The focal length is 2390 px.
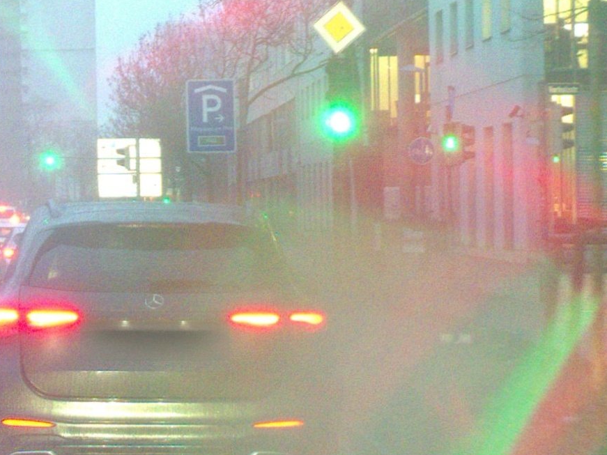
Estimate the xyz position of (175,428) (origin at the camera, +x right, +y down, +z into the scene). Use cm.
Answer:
(-57, 89, 1064)

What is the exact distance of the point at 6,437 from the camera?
10.7 metres

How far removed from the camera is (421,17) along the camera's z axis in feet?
82.4

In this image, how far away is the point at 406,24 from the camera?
2511cm

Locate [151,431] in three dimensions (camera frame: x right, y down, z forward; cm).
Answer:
(-68, 91, 1071)

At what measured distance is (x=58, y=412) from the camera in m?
10.7

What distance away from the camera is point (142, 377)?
10722 millimetres

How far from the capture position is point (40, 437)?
1062cm

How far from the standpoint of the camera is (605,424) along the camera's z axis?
14212 millimetres

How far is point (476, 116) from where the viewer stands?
4915 cm

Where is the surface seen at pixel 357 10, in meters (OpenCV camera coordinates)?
(0.56, -2.26, 25.07)

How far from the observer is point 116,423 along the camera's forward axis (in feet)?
35.1
